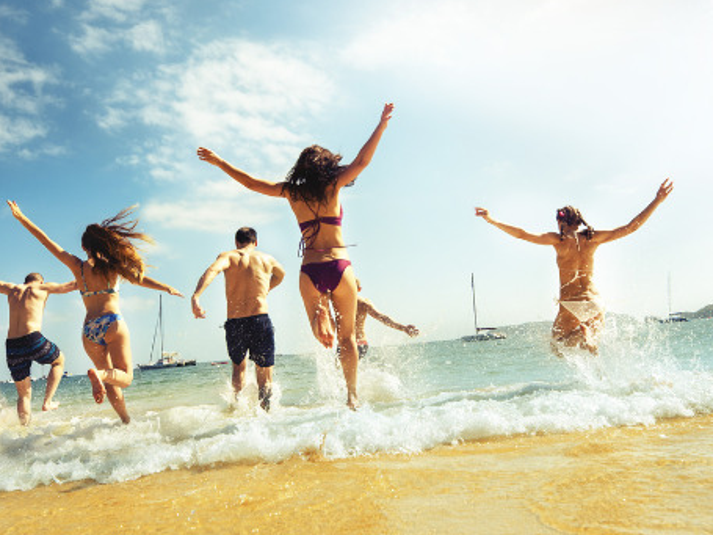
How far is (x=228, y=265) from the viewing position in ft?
20.0

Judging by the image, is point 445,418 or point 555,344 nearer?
point 445,418

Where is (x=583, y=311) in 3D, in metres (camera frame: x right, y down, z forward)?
(2.78, 0.55, 6.54)

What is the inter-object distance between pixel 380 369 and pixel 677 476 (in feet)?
21.6

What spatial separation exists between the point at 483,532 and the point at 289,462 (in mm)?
1807

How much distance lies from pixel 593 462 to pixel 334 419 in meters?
2.12

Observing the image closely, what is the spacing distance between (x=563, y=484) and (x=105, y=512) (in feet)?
7.41

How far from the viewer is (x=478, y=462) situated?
10.2 ft

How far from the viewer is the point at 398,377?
8.95 metres

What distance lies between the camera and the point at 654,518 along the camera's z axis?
6.36 feet

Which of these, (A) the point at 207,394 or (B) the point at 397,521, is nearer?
(B) the point at 397,521

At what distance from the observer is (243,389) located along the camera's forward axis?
6714 millimetres

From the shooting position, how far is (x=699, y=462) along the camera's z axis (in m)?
2.66

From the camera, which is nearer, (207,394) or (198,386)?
(207,394)

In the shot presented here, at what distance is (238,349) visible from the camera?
627 centimetres

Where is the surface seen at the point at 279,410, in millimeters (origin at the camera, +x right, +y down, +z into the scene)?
(-960, 1782, 6600)

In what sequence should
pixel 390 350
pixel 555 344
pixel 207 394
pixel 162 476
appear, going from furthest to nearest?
1. pixel 207 394
2. pixel 390 350
3. pixel 555 344
4. pixel 162 476

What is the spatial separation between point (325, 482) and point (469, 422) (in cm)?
146

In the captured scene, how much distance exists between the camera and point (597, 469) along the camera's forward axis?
2.65 meters

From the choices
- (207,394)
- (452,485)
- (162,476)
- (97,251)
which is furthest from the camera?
(207,394)

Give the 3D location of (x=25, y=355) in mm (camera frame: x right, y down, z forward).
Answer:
(-4742, 1267, 7555)

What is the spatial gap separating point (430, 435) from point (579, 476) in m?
1.37

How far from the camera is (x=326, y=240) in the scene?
196 inches
